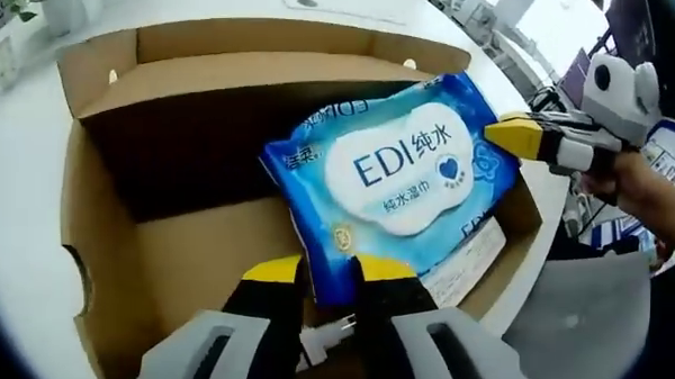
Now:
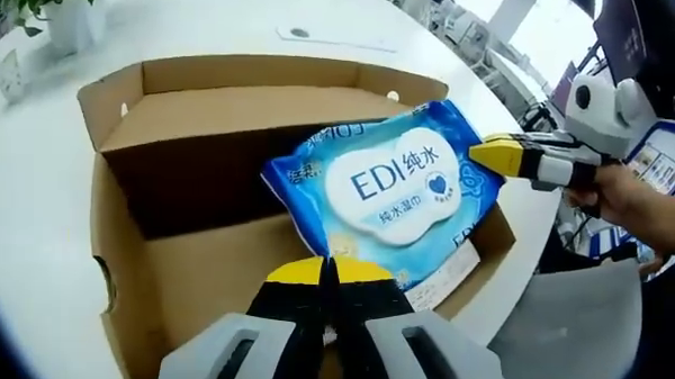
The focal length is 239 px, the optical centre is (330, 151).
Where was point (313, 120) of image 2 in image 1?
[329, 78]
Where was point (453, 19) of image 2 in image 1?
[460, 1]
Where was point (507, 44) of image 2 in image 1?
[514, 28]
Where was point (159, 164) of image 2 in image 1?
[145, 131]
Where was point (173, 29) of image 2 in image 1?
[172, 1]
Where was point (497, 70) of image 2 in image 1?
[505, 53]
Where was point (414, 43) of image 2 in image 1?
[423, 18]
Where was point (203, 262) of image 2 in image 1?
[199, 247]
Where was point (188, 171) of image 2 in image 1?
[180, 139]
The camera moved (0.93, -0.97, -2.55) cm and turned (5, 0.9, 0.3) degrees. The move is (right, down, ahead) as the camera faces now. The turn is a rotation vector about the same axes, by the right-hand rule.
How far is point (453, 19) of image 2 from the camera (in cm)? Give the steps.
Same point in image 1: (460, 1)
Lens distortion: too large to triangulate
Depth: about 387.9 cm
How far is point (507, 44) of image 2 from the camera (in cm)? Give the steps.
Same point in image 1: (514, 28)
Lens distortion: too large to triangulate
Depth: about 336.3 cm
